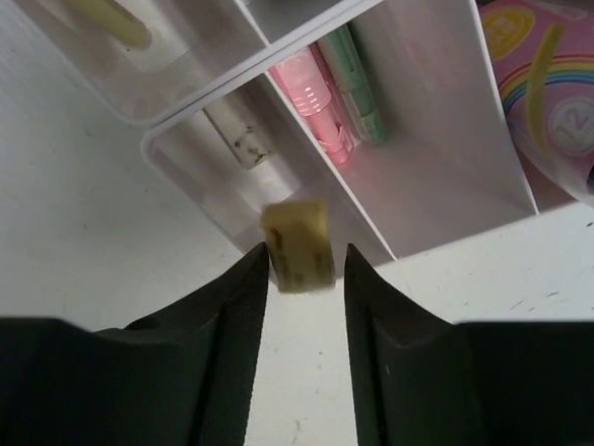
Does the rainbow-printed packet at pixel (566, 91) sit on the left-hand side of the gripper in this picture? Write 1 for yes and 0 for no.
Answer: 0
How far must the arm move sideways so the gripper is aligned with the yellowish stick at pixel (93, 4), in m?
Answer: Left by 0.071 metres
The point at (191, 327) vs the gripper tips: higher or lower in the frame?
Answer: Lower
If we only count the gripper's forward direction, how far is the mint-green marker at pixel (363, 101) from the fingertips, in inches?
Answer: ~3.3 inches
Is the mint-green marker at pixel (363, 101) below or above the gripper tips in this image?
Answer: Above
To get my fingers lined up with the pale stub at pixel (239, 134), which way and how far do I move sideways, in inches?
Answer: Left by 1.4 inches
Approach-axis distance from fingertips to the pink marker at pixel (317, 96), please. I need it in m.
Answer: ~0.085 metres
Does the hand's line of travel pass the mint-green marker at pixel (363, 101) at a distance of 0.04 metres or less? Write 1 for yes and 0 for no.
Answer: 1
